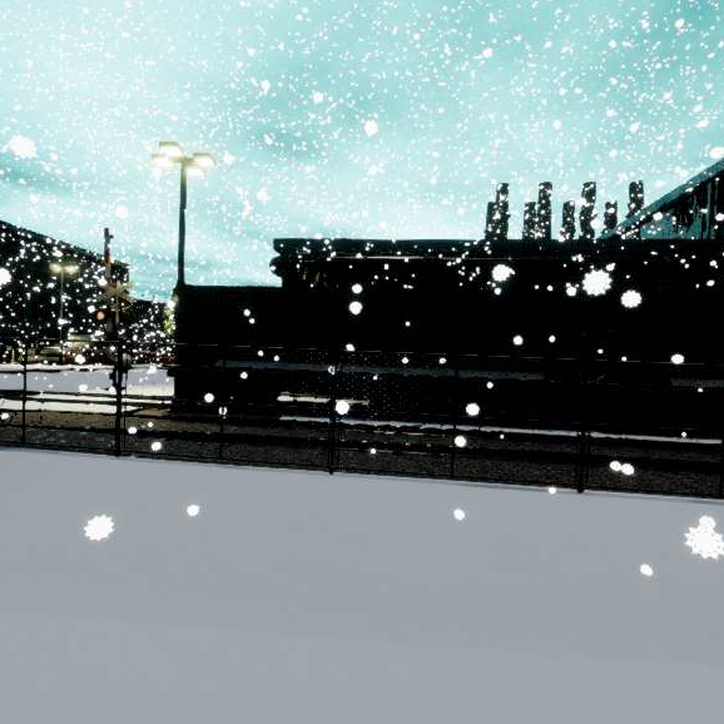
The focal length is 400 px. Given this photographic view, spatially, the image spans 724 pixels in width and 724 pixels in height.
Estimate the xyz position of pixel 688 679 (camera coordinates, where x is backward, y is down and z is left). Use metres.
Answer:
(-2.48, 1.95, -2.01)

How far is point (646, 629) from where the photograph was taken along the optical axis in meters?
3.65

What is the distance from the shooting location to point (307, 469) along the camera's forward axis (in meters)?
7.18

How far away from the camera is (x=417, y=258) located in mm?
28328

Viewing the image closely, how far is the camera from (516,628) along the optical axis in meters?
3.62

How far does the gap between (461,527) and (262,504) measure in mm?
2647

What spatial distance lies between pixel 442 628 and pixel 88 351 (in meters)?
55.0

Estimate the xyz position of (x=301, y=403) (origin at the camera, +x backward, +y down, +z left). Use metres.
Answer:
(-14.98, 1.58, 2.28)

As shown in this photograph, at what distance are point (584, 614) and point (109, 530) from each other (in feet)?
13.5

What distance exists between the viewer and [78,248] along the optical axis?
170 ft

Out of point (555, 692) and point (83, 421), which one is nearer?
point (555, 692)

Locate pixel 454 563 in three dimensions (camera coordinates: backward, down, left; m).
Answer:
(-4.38, 2.19, -1.00)

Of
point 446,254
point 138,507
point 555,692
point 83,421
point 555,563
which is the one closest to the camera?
point 555,692

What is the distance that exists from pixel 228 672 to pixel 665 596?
4.17 m

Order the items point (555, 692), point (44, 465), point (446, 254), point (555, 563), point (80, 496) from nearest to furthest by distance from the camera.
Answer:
point (555, 692) → point (555, 563) → point (80, 496) → point (44, 465) → point (446, 254)

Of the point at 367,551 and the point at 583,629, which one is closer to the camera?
the point at 583,629

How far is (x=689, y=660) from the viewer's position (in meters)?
3.33

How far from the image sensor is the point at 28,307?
148ft

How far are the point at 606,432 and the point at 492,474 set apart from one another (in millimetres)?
6429

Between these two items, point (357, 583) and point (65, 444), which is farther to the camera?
point (65, 444)

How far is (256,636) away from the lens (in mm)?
2683

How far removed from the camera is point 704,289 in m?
20.2

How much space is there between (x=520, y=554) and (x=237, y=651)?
3.23 meters
